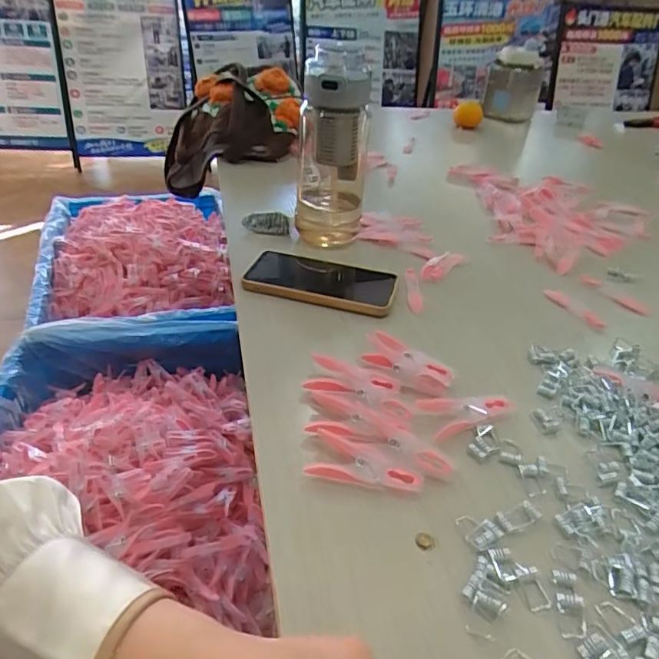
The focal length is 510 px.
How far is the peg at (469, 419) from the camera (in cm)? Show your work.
Opposite edges: (419, 410), (512, 405)
True size ≈ 7.2 cm
Size in pixels = √((512 - 419)² + (410 - 405)²) = 93 px
Distance from the camera = focal length × true size / size in pixels = 510 × 7.2 / 93 = 39.5 cm
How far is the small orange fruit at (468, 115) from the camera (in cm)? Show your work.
Opposite edges: (453, 115), (483, 115)
True size ≈ 6.6 cm
Size in pixels = 483 - 453 = 30 px
Distance from the camera = focal length × true size / size in pixels = 510 × 6.6 / 30 = 112.2 cm
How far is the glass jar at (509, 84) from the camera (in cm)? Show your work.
Opposite edges: (521, 47), (506, 122)
True size ≈ 17.9 cm
Size in pixels = √((521 - 506)² + (122 - 47)²) = 76 px
Distance from the camera = focal length × true size / size in pixels = 510 × 17.9 / 76 = 120.1 cm
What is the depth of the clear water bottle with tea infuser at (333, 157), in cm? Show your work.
Opposite edges: (338, 41), (327, 247)
True size ≈ 23.0 cm
Size in pixels = √((338 - 327)² + (247 - 41)²) = 206 px
Distance from the camera = focal length × true size / size in pixels = 510 × 23.0 / 206 = 56.9 cm
